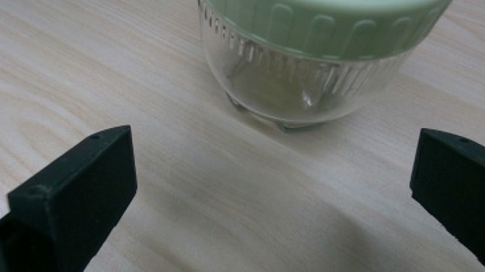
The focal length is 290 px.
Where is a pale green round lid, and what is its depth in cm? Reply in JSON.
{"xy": [342, 8], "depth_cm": 6.3}
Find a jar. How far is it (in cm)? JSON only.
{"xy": [316, 23], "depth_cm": 6.6}
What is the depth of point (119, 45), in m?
0.151
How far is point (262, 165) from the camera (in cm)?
12.1
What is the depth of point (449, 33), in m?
0.178
